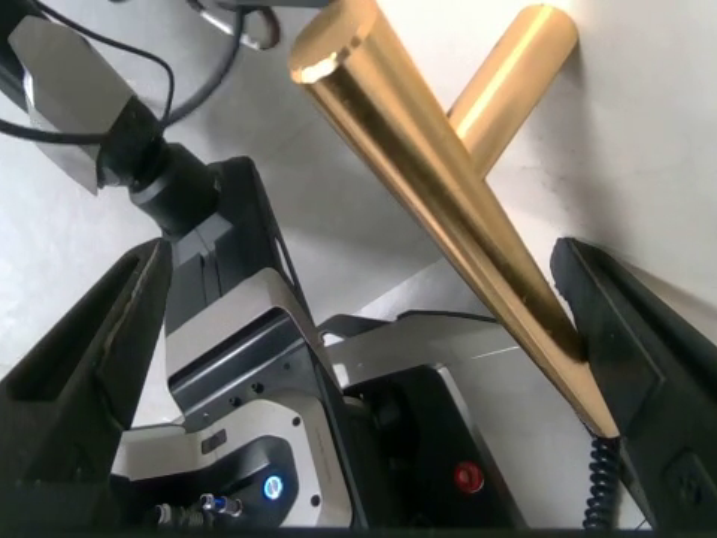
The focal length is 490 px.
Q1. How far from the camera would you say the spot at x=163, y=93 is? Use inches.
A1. Approximately 23.8 inches.

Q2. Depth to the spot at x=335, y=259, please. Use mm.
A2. 871 millimeters, roughly.

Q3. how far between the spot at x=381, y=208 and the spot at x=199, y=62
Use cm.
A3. Estimated: 35.2 centimeters.

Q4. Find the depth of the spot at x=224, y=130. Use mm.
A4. It's roughly 654 millimeters from the lens.

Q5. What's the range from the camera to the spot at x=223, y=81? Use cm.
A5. Approximately 60.8 centimeters.

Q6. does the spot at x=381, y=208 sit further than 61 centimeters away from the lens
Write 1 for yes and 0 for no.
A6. 1

